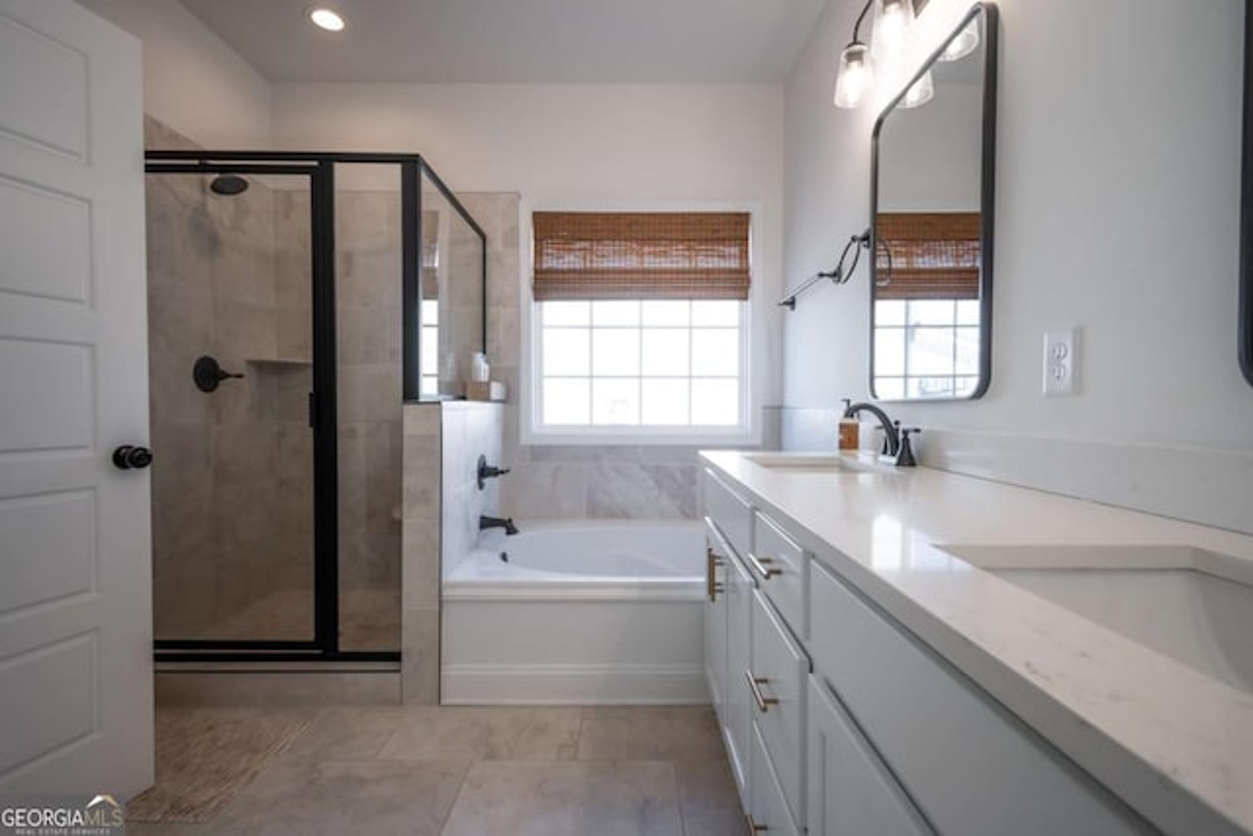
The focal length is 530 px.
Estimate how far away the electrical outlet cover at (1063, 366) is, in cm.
100.7
